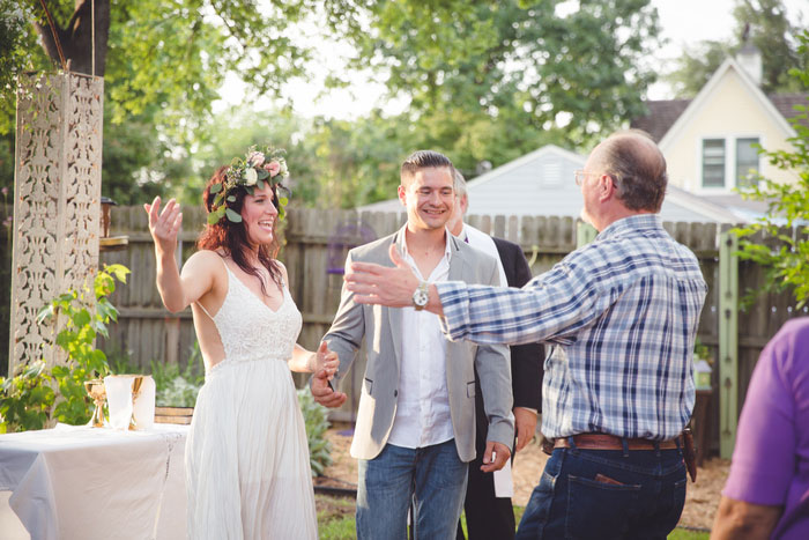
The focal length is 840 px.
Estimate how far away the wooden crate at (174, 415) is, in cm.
444.1
